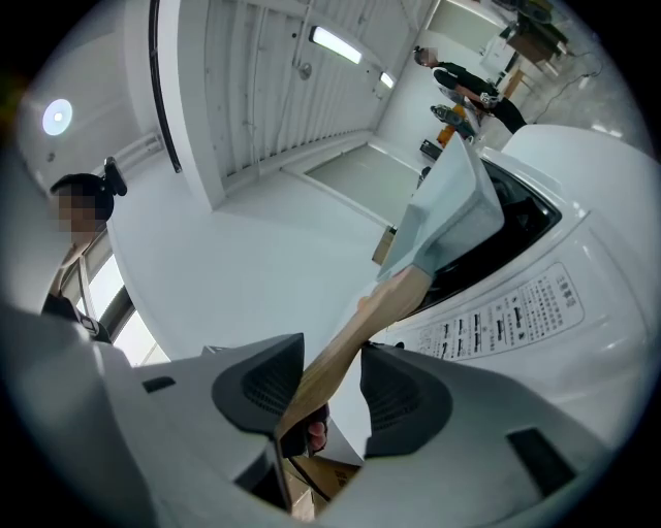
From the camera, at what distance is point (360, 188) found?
276.7 centimetres

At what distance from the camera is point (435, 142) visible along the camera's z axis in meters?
3.80

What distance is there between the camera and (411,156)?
449.9 cm

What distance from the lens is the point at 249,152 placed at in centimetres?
162.9

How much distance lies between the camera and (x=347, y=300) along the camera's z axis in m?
1.30

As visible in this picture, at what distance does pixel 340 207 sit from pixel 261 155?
1.37m

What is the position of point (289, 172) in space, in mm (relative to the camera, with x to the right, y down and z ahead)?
(-612, -1284, 2057)

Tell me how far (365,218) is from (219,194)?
1.72 metres

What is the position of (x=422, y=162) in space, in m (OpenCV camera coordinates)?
(3.184, -3.432, 4.445)

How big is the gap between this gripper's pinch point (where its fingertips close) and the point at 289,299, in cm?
115.7

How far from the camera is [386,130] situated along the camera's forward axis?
14.190 ft

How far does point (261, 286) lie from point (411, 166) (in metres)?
5.42

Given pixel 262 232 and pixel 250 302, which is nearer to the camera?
pixel 250 302

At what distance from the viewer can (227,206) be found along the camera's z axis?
149.2cm

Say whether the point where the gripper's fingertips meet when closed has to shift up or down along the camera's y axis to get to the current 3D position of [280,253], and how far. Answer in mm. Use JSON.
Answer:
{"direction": "up", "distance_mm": 120}

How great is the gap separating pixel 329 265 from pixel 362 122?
4987 mm

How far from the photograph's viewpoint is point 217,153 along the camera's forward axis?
4.155 feet

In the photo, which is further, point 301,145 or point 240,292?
point 301,145

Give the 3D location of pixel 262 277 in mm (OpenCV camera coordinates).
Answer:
(-568, 145, 1219)

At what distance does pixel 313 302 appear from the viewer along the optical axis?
122.1 cm

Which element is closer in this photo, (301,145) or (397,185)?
(301,145)

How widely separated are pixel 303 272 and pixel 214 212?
119.2 centimetres

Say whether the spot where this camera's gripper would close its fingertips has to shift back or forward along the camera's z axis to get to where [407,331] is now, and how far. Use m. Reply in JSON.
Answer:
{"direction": "forward", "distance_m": 0.060}

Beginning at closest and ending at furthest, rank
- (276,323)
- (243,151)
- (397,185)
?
(276,323)
(243,151)
(397,185)

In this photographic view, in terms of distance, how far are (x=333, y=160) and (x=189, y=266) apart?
3315 millimetres

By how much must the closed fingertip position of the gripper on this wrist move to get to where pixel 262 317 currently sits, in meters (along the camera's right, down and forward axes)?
(-0.506, 0.370, 0.960)

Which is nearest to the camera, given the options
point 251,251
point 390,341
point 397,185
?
point 390,341
